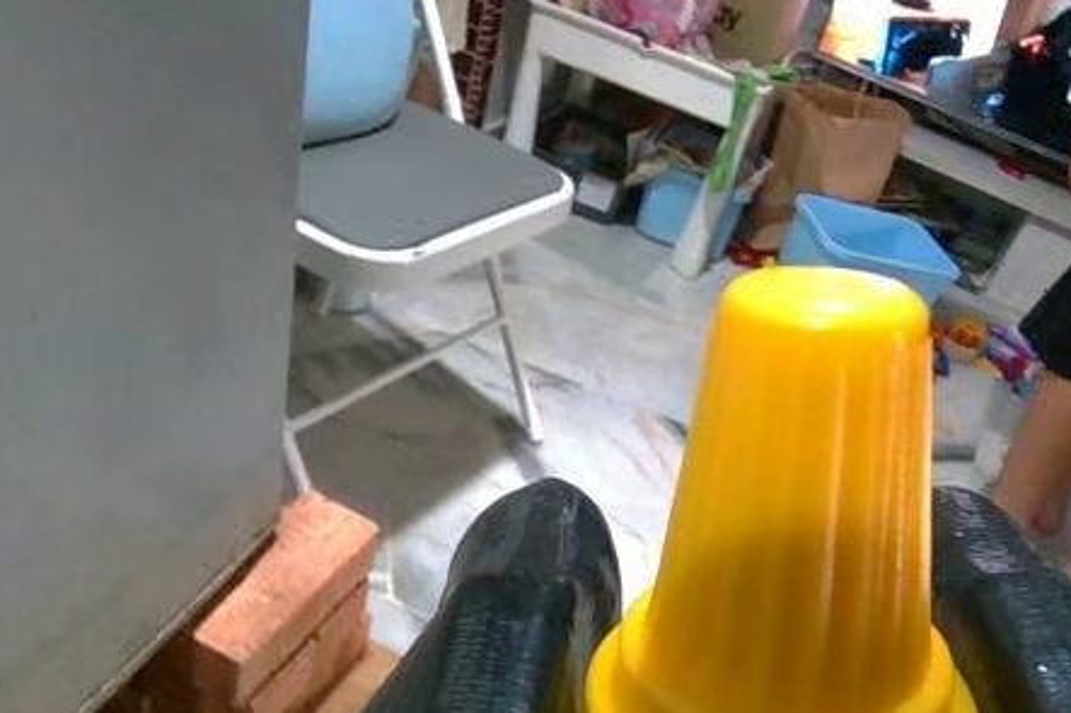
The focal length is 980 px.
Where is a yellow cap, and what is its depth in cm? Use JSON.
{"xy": [779, 610], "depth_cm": 6.2}
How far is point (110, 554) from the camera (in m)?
0.629
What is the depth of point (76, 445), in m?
0.557
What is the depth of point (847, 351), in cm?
6.2
